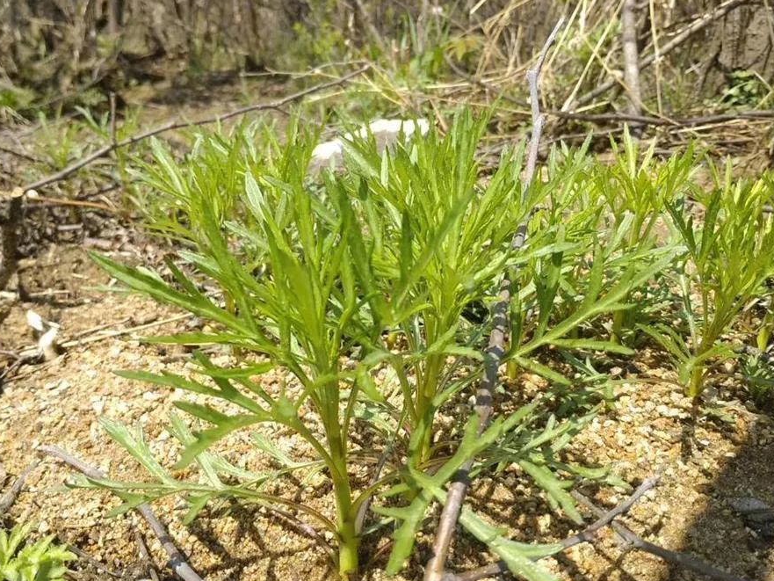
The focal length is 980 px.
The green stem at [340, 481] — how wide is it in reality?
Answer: Approximately 6 mm.
